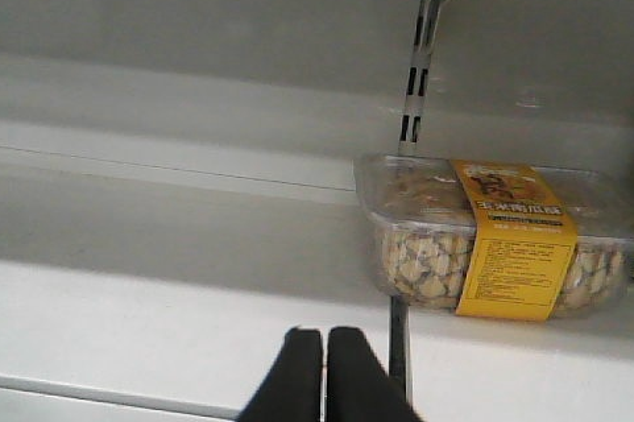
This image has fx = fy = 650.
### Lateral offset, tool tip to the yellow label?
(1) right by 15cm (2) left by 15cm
(1)

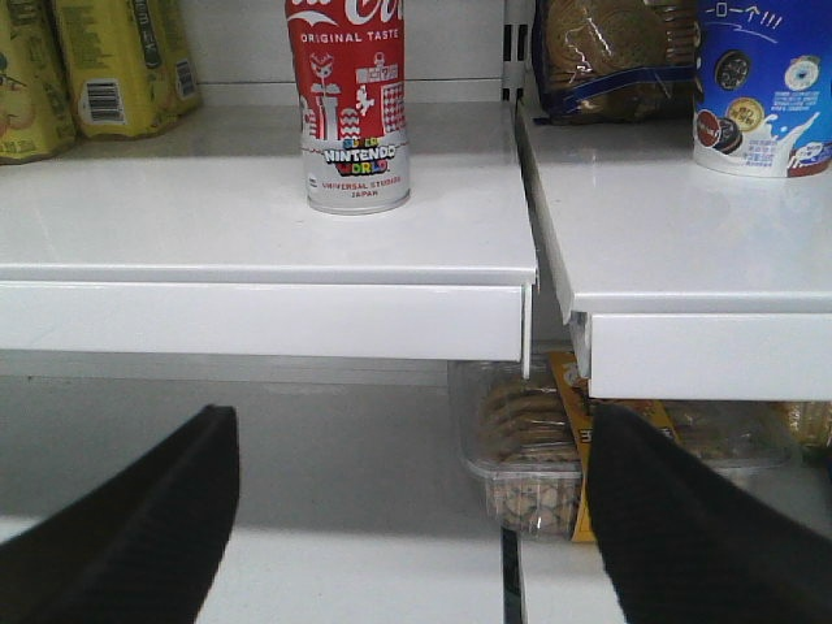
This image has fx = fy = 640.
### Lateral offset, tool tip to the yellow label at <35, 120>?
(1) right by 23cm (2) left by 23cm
(2)

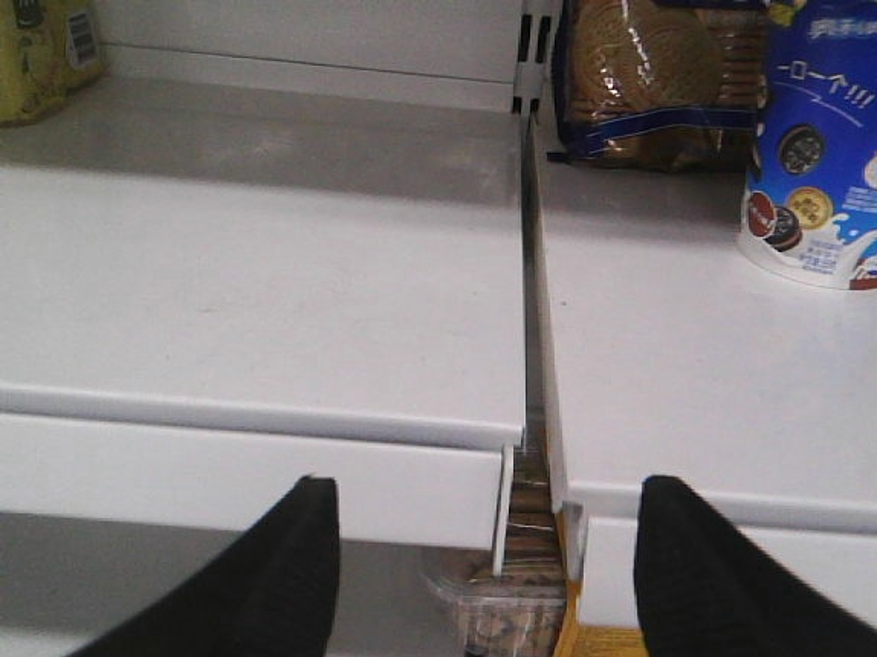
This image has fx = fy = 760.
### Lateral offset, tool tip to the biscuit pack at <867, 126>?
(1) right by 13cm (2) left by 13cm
(1)

